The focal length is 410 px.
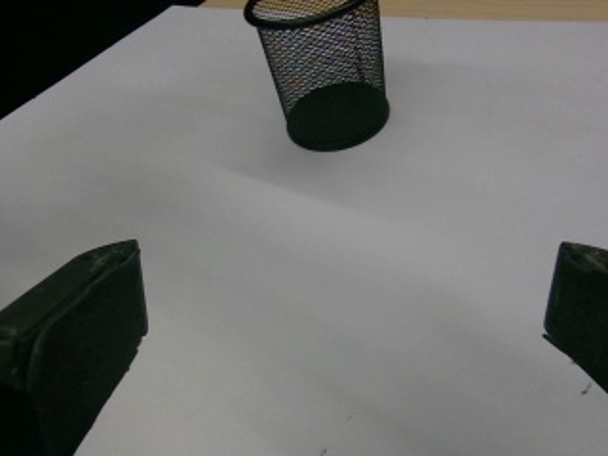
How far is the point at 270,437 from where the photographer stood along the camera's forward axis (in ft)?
0.61

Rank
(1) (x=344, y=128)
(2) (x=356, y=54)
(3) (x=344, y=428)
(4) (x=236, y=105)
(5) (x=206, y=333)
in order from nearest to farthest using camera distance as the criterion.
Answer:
(3) (x=344, y=428) < (5) (x=206, y=333) < (2) (x=356, y=54) < (1) (x=344, y=128) < (4) (x=236, y=105)

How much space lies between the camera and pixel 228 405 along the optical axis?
0.20 metres

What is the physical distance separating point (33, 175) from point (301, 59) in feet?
0.94

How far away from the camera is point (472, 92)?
1.018ft

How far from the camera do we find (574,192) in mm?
230

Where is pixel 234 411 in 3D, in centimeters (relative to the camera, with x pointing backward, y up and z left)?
(-19.8, -8.8, 3.3)

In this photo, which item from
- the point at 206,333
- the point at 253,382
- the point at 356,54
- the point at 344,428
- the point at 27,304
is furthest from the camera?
the point at 356,54

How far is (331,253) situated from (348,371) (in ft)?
0.23

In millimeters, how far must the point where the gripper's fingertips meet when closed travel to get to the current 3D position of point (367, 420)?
106

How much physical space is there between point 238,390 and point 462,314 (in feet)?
0.38

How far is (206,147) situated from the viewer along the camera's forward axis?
34.9 cm

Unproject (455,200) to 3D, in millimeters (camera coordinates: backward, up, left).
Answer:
(-248, 17, -91)

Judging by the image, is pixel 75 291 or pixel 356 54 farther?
pixel 356 54

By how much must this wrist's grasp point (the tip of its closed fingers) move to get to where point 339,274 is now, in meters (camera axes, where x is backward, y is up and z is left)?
(-0.122, -0.020, -0.010)

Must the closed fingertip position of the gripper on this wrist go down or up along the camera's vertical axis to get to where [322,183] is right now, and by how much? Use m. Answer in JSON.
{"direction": "up", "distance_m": 0.037}

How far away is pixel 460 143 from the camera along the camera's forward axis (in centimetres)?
27.9

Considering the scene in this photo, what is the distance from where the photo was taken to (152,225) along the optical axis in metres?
0.30

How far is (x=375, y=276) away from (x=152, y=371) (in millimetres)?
131

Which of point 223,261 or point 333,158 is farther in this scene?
point 333,158

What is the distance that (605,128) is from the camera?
0.26m

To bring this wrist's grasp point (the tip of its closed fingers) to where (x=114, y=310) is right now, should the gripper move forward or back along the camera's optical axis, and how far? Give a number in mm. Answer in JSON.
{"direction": "back", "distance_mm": 39}

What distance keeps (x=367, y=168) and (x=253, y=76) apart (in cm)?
19.0

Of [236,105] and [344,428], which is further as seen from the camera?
[236,105]

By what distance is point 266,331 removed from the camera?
0.726 ft

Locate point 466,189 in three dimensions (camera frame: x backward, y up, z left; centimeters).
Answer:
(-25.1, 2.4, -10.0)

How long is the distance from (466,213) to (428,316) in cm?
7.1
